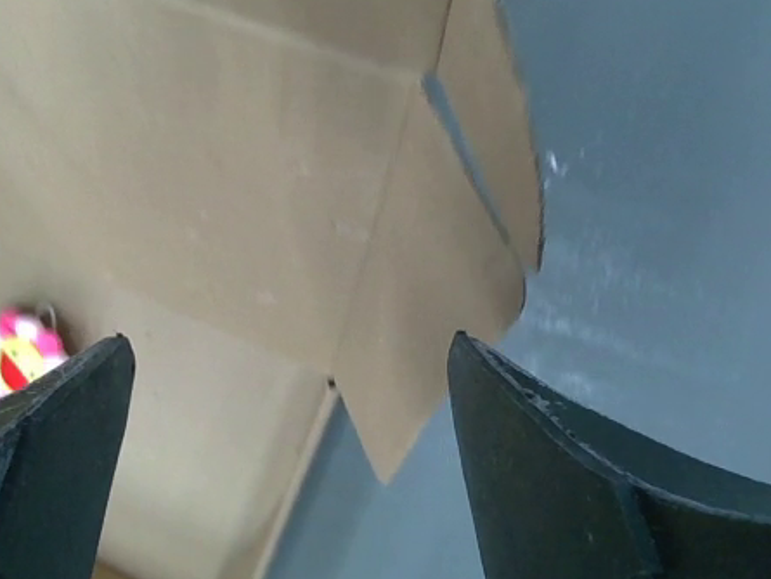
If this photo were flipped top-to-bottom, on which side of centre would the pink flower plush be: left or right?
left
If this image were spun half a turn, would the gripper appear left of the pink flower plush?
yes
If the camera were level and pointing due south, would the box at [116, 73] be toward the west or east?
east
